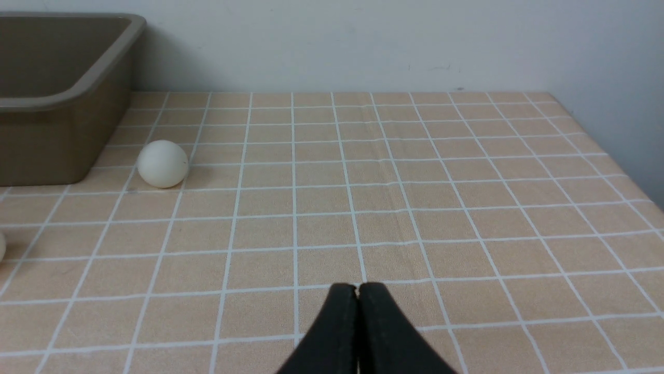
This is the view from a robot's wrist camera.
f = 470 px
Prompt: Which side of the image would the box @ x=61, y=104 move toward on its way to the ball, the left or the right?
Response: Right.

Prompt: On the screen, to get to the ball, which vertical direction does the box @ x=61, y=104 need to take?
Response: Down.

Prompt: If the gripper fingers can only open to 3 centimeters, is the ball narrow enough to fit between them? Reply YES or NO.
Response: NO.

